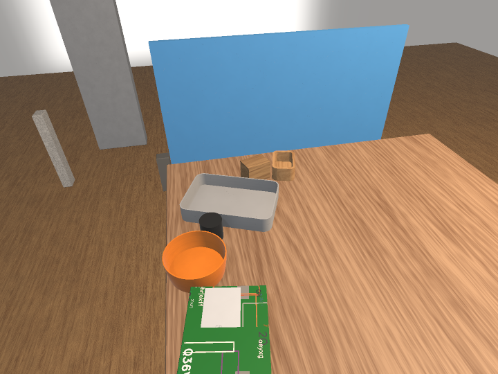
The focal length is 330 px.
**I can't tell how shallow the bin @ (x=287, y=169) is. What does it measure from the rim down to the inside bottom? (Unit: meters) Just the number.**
0.034

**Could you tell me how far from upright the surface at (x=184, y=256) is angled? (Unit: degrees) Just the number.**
89

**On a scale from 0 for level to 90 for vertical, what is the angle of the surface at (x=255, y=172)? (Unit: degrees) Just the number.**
90

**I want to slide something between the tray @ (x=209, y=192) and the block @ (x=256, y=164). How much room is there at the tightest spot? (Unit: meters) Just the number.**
0.020

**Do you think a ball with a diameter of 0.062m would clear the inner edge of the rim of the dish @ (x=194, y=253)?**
yes

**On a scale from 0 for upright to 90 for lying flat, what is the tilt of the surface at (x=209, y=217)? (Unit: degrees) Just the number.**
90

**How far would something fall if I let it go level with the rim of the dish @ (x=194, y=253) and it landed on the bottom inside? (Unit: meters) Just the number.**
0.044

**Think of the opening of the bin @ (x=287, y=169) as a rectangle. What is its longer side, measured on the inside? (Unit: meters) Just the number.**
0.082

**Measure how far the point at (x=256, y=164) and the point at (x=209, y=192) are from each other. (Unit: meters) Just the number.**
0.148

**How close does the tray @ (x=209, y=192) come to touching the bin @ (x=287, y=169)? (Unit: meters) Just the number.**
0.056

